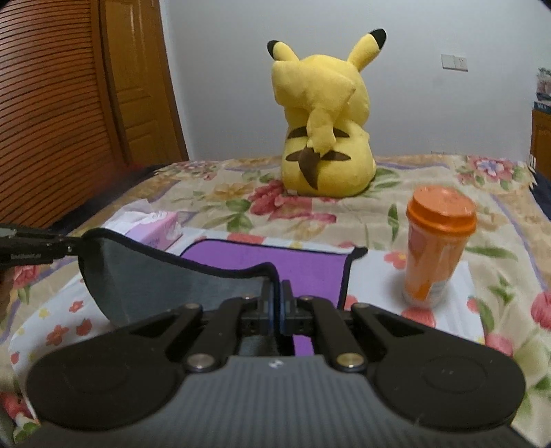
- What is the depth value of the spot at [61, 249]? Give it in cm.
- Maybe 19.8 centimetres.
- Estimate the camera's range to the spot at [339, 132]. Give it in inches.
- Approximately 22.0 inches.
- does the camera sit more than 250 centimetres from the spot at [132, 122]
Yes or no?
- no
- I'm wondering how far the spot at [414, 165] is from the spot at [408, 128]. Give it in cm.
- Around 82.1 centimetres.
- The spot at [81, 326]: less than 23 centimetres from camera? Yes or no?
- no
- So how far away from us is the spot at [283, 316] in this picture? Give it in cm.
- I'd say 9.3 centimetres.
